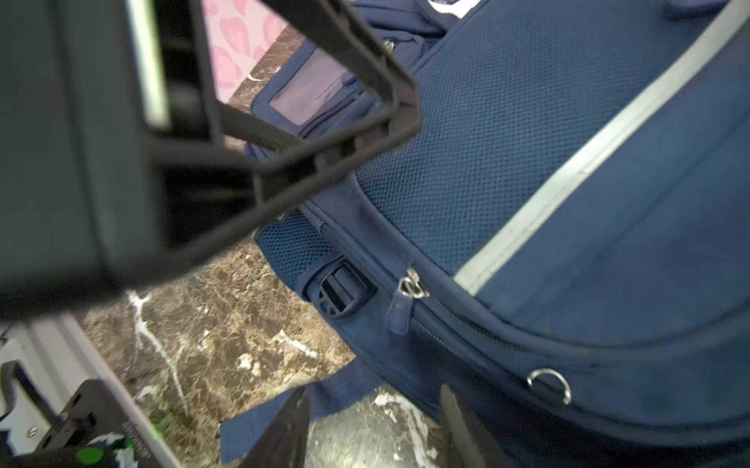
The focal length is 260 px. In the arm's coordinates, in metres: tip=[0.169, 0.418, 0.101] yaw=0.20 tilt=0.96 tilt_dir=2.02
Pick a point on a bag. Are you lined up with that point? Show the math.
Bag: pixel (524, 262)
Where the gripper would land, going straight down: (370, 384)
Error right in the image ≈ 0.058 m
Error up in the image ≈ 0.036 m
Image right, in the arm's axes = (cos(yaw), sin(yaw)) = (cos(0.20), sin(0.20)) = (0.980, 0.199)
Image up, in the arm's axes = (-sin(yaw), cos(yaw)) = (-0.199, 0.980)
Move = error right × image right + error up × image up = 0.058 × (0.980, 0.199) + 0.036 × (-0.199, 0.980) = (0.050, 0.047) m
Goal = tip + move = (0.169, 0.418) + (0.050, 0.047) = (0.219, 0.465) m
Distance to move = √(0.050² + 0.047²) = 0.069 m
Lined up (within 0.02 m)? 0.069 ≥ 0.02, so no
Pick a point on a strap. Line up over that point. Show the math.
Strap: pixel (332, 394)
Where the gripper would land, going straight down: (370, 384)
Error right in the image ≈ -0.062 m
Error up in the image ≈ -0.010 m
Image right, in the arm's axes = (cos(yaw), sin(yaw)) = (cos(0.20), sin(0.20)) = (0.980, 0.199)
Image up, in the arm's axes = (-sin(yaw), cos(yaw)) = (-0.199, 0.980)
Move = error right × image right + error up × image up = -0.062 × (0.980, 0.199) + (-0.010) × (-0.199, 0.980) = (-0.059, -0.022) m
Goal = tip + move = (0.169, 0.418) + (-0.059, -0.022) = (0.110, 0.396) m
Distance to move = √((-0.059)² + (-0.022)²) = 0.063 m
Already lined up (within 0.02 m)? 0.063 ≥ 0.02, so no
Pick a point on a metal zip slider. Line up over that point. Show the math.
Metal zip slider: pixel (410, 289)
Where the gripper would land, going straight down: (370, 384)
Error right in the image ≈ 0.015 m
Error up in the image ≈ 0.034 m
Image right, in the arm's axes = (cos(yaw), sin(yaw)) = (cos(0.20), sin(0.20)) = (0.980, 0.199)
Image up, in the arm's axes = (-sin(yaw), cos(yaw)) = (-0.199, 0.980)
Move = error right × image right + error up × image up = 0.015 × (0.980, 0.199) + 0.034 × (-0.199, 0.980) = (0.008, 0.036) m
Goal = tip + move = (0.169, 0.418) + (0.008, 0.036) = (0.177, 0.454) m
Distance to move = √(0.008² + 0.036²) = 0.037 m
Already lined up (within 0.02 m)? 0.037 ≥ 0.02, so no
